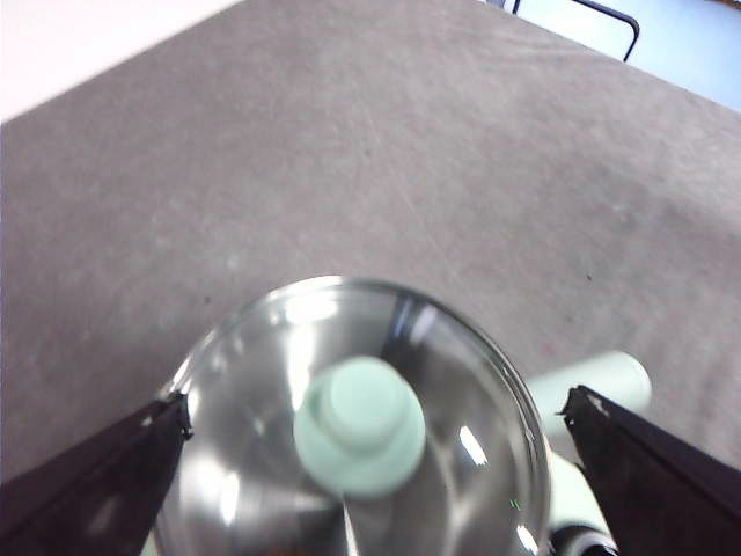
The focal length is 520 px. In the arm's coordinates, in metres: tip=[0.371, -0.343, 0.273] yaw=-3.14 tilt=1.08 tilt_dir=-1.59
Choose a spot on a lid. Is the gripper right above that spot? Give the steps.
Lid: pixel (349, 430)
Where the gripper would land: (370, 533)
Gap right in the image ≈ -0.009 m
Gap up in the image ≈ 0.021 m
Image right, in the arm's axes = (cos(yaw), sin(yaw)) = (cos(-3.14), sin(-3.14)) = (-1.000, -0.002)
Image up, in the arm's axes = (-sin(yaw), cos(yaw)) = (0.002, -1.000)
Move = gap right * image right + gap up * image up = -0.009 * (-1.000, -0.002) + 0.021 * (0.002, -1.000) = (0.009, -0.021) m
Goal = tip + move = (0.371, -0.343) + (0.009, -0.021) = (0.380, -0.364) m
Length of the move = sqrt(0.009^2 + (-0.021)^2) = 0.023 m
Lined up (within 0.02 m)? 0.023 >= 0.02, so no
